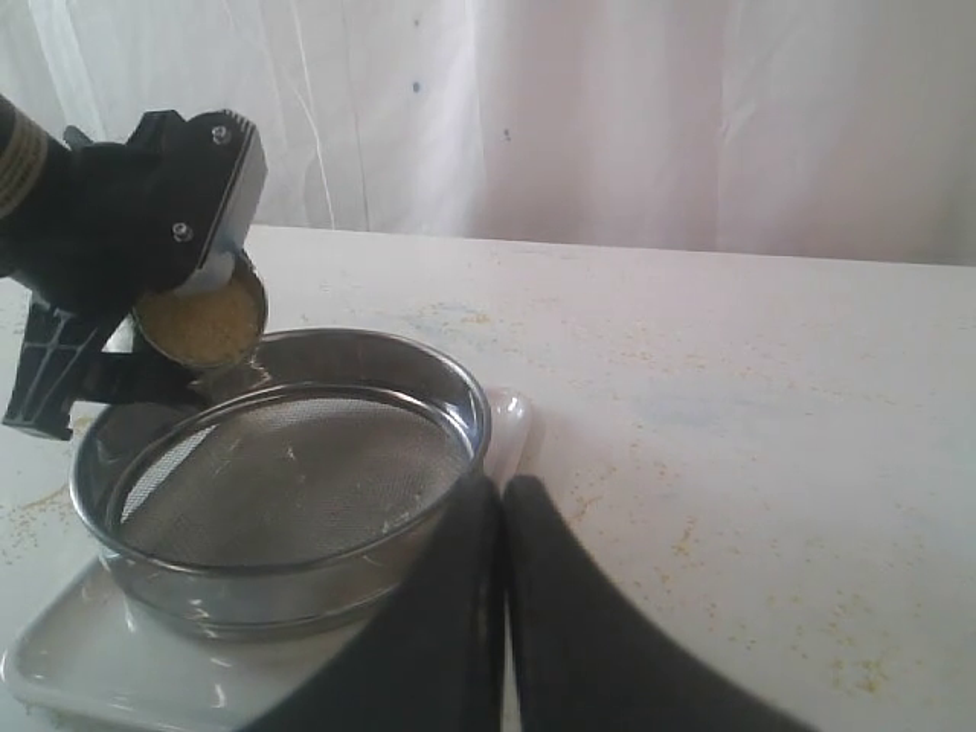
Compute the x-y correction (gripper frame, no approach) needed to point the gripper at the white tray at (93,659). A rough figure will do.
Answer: Move 17 cm to the left and 17 cm down.
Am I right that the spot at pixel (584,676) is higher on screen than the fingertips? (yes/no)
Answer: No.
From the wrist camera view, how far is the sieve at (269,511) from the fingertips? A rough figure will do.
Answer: My estimate: 31 cm.
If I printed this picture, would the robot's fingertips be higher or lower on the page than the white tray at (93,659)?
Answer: The robot's fingertips are higher in the picture.
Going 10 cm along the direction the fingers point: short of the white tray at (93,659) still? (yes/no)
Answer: yes
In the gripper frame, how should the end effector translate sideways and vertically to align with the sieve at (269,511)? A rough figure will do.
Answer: The in-plane displacement from the gripper axis to the sieve at (269,511) amounts to 12 cm to the left and 16 cm down.
